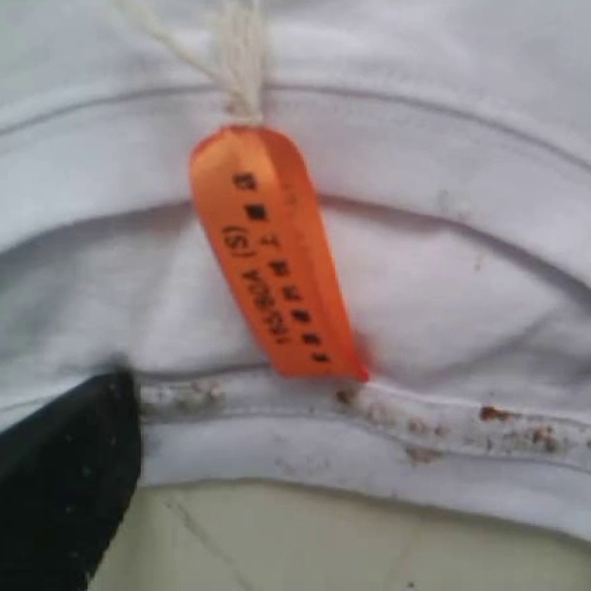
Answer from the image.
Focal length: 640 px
- width of the orange tag?
- 1.7 centimeters
- Checking: how far is the orange tag from my camera right now?
- 9.2 centimeters
